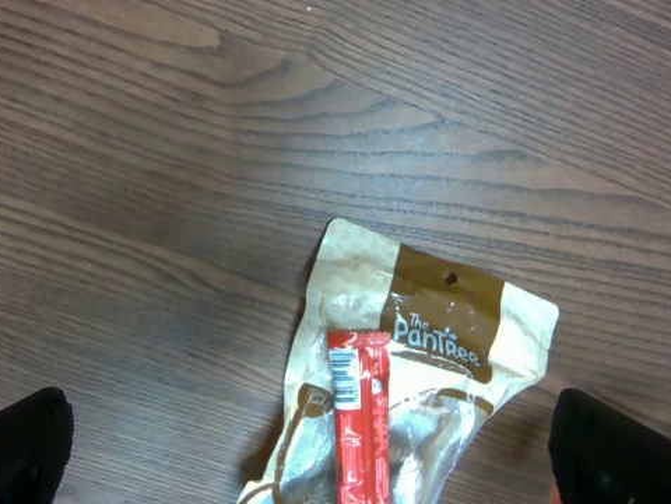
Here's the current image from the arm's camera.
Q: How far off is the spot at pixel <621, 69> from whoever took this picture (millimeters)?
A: Seen from the camera, the spot at pixel <621, 69> lies at a depth of 272 millimeters.
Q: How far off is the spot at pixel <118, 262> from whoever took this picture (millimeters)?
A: Seen from the camera, the spot at pixel <118, 262> lies at a depth of 253 millimeters.
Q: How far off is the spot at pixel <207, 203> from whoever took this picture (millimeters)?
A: Seen from the camera, the spot at pixel <207, 203> lies at a depth of 254 millimeters.
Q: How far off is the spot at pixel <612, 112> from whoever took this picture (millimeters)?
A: Seen from the camera, the spot at pixel <612, 112> lies at a depth of 276 millimeters.
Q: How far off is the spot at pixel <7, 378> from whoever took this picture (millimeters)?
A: Seen from the camera, the spot at pixel <7, 378> lies at a depth of 256 millimeters.
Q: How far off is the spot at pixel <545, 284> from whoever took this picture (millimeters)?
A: Seen from the camera, the spot at pixel <545, 284> lies at a depth of 288 millimeters.
